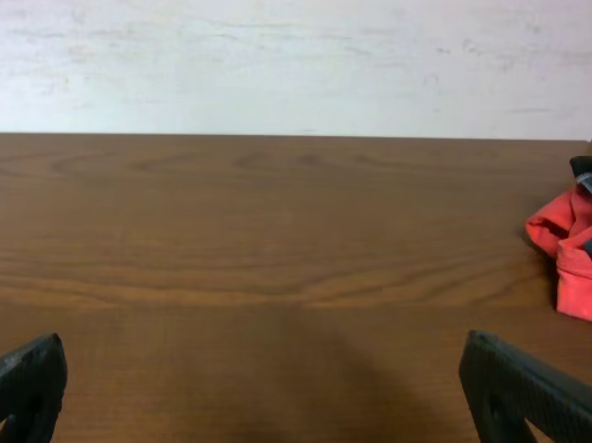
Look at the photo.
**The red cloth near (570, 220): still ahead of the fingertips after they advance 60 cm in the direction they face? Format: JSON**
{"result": false}

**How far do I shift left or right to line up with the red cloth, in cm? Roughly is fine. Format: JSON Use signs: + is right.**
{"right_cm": 28}

